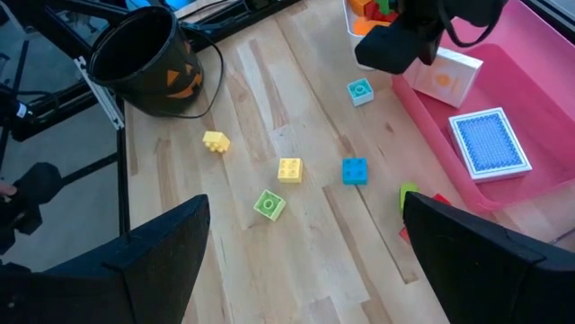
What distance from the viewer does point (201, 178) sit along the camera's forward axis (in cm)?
48.9

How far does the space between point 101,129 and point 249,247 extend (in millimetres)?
462

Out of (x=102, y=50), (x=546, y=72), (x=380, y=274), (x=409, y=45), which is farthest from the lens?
(x=102, y=50)

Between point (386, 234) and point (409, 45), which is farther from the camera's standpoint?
point (386, 234)

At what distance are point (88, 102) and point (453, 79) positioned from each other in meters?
0.733

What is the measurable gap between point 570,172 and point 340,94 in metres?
0.311

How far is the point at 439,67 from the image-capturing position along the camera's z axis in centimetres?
38.7

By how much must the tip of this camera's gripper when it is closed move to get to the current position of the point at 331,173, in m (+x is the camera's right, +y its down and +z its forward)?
(0.055, 0.002, 0.320)

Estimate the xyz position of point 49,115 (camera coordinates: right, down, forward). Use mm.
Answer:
(-548, -101, 671)

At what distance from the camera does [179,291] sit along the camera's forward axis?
81 millimetres

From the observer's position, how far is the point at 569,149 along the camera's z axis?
0.354 metres

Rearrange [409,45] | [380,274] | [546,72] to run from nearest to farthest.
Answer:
[409,45]
[380,274]
[546,72]

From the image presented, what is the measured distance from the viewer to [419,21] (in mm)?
314

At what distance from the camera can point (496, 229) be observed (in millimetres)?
75

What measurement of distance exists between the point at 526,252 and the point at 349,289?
324 millimetres

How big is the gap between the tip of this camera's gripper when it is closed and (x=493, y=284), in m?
0.057

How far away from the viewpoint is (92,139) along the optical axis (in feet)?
2.078

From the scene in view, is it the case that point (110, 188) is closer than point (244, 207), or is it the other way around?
point (244, 207)

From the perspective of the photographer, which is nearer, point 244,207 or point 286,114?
point 244,207

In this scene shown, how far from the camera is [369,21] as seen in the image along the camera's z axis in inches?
19.64

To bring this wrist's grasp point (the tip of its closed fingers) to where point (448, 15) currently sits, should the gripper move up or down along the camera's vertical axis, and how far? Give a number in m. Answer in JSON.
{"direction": "up", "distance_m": 0.165}

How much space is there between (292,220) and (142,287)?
0.357 meters

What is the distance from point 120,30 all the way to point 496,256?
64.5 cm

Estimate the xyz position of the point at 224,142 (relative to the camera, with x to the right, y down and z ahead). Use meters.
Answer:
(-0.103, -0.028, 0.488)

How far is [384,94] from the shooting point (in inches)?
18.19

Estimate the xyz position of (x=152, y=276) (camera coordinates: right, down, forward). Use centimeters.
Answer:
(-3.1, 2.7, 6.8)

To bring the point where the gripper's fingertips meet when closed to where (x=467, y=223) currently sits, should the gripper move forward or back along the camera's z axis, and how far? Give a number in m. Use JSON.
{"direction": "back", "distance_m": 0.031}
